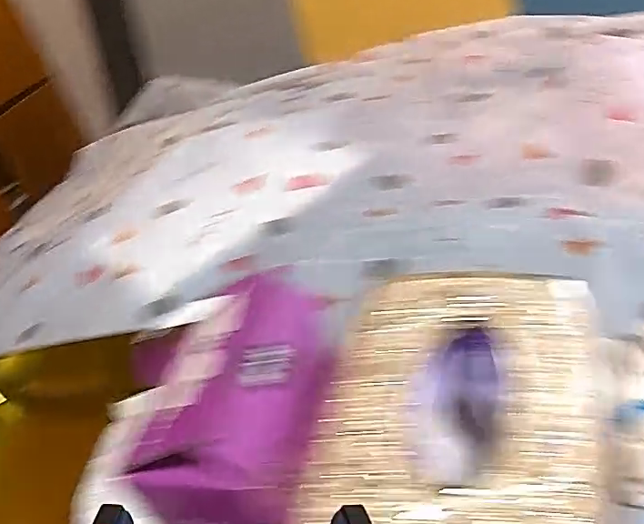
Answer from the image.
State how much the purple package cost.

The price of the purple package can't be told from the photo.

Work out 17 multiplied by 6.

102

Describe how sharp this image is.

Blurry, with motion blur

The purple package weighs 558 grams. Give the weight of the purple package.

558 grams

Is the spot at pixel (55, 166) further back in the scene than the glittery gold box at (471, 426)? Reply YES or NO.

YES

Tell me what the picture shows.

A blurry view of a pale surface with scattered colored spots, with a purple package, a gold textured item with a purple and white oval, and a shiny gold object near the bottom.

